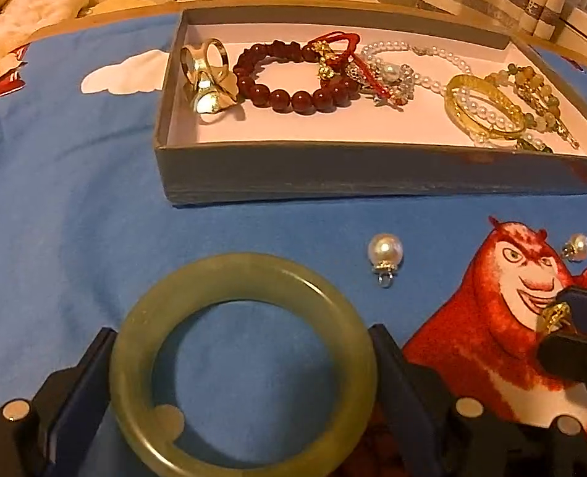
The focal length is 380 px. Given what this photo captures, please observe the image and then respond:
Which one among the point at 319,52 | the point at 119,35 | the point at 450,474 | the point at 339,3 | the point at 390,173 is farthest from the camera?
the point at 339,3

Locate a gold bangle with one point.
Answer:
(481, 110)

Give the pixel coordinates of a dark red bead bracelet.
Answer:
[288,77]

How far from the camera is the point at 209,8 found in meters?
0.236

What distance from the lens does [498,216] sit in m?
0.171

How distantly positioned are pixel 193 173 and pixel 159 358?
0.230ft

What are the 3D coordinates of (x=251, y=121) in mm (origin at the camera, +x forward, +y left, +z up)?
(193, 21, 62)

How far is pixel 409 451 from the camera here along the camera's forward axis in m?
0.079

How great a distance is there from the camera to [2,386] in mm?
98

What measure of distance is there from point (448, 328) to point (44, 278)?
6.19 inches

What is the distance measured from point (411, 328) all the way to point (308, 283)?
4.6cm

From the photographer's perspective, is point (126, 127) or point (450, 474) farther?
point (126, 127)

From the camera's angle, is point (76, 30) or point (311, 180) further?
point (76, 30)

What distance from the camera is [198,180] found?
0.145 meters

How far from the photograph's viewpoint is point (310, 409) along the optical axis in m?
0.112

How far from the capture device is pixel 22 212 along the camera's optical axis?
0.145 m

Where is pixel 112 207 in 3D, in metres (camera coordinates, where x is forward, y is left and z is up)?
(0.152, 0.078, 0.013)

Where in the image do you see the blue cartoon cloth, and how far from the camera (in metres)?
(28, 232), 0.139 metres

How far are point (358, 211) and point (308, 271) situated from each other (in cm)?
5.5

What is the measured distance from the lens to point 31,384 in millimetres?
101

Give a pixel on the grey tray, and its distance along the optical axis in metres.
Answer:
(368, 175), 0.156 metres

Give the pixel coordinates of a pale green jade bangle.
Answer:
(244, 471)
